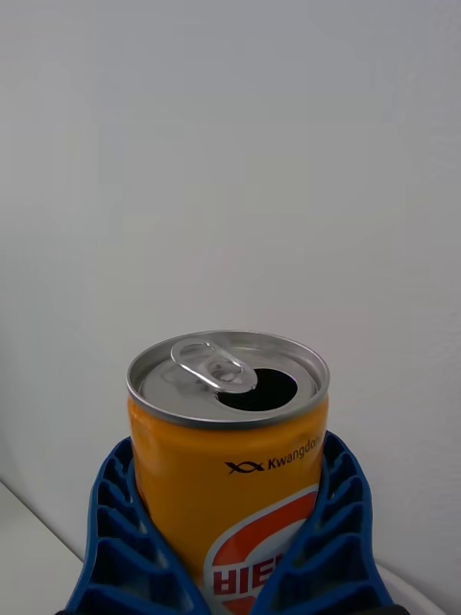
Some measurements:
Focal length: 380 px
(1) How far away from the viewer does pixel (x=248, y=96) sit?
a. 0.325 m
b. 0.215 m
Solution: b
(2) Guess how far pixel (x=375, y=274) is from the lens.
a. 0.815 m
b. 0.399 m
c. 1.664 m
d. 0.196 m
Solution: d
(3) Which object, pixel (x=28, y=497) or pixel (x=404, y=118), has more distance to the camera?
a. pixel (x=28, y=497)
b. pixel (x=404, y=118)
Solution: a
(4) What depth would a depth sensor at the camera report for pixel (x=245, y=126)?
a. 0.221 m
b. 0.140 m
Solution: a
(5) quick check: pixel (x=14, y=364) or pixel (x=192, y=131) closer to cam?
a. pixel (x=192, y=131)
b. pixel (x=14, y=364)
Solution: a
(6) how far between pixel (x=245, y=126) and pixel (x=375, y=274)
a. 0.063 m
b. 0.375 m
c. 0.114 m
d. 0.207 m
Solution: c
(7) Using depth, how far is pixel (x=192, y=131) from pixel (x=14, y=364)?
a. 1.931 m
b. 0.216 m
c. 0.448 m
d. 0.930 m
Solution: c
